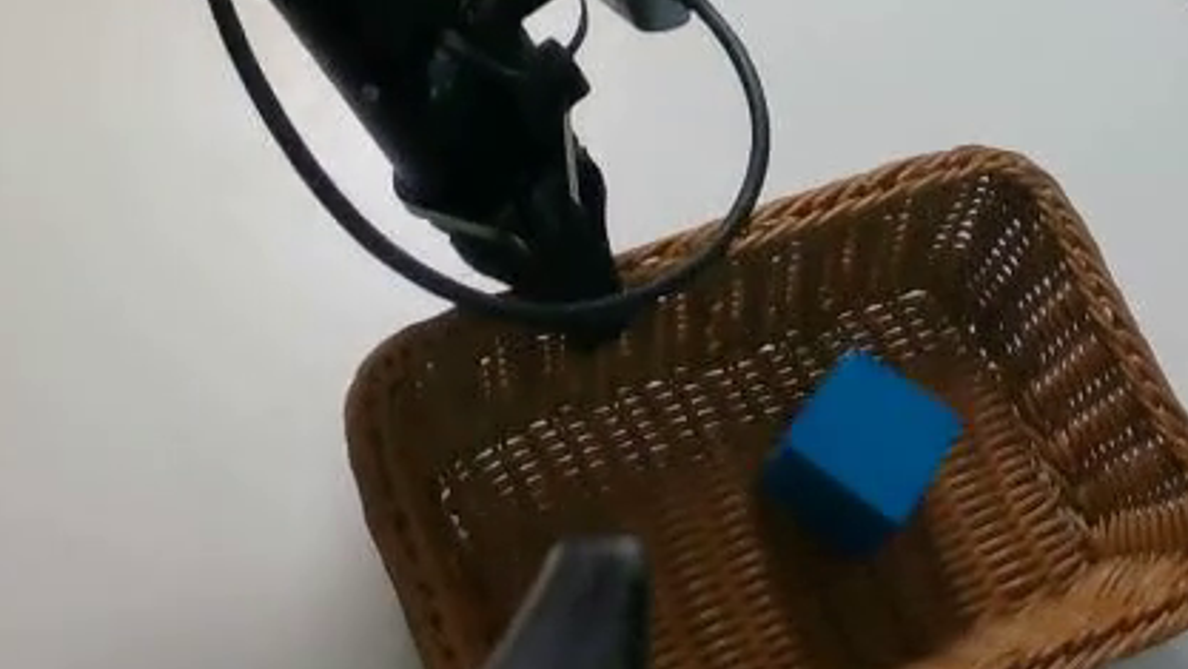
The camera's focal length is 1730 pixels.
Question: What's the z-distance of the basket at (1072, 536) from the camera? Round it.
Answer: 70 centimetres

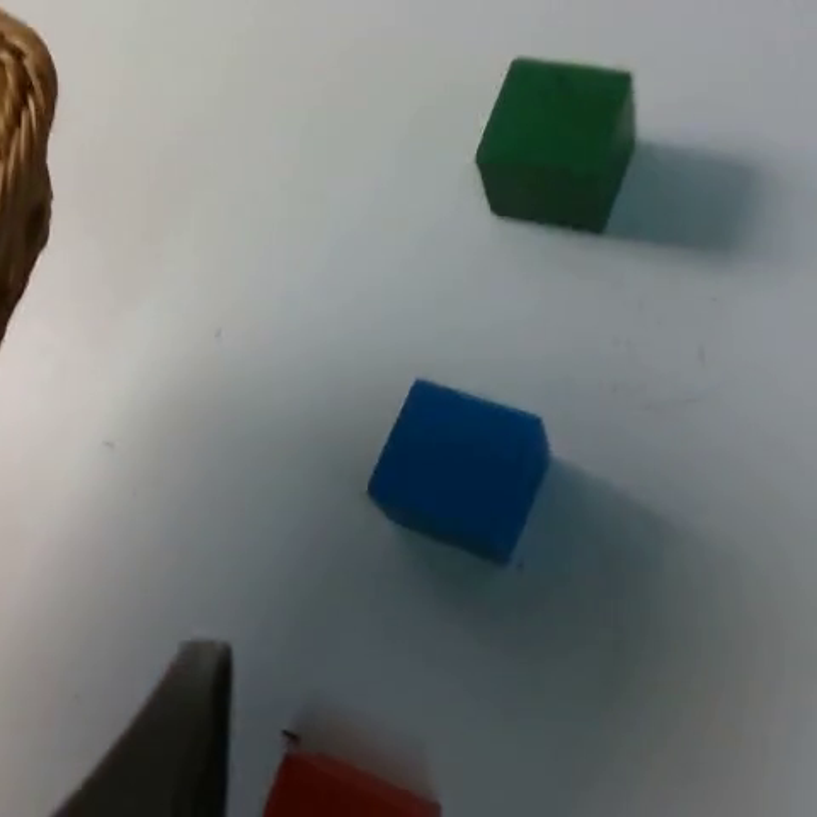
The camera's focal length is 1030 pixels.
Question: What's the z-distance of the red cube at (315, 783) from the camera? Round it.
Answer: 36 centimetres

